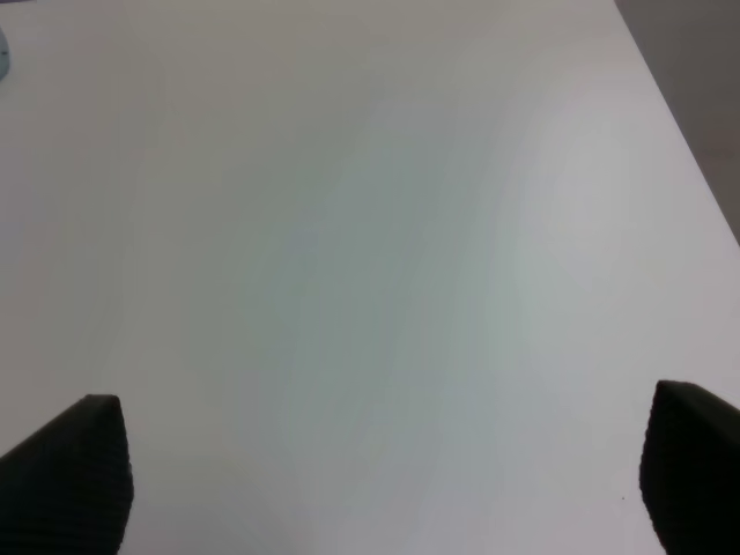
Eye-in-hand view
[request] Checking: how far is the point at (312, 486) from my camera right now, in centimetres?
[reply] About 35.8 centimetres
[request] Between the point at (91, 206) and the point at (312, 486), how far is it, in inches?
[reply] About 9.4 inches
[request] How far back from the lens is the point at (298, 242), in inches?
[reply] About 17.6 inches
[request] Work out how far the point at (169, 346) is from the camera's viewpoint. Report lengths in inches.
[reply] About 15.8 inches
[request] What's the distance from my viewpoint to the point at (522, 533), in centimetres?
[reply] About 34.8 centimetres
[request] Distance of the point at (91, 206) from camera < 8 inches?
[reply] Nope
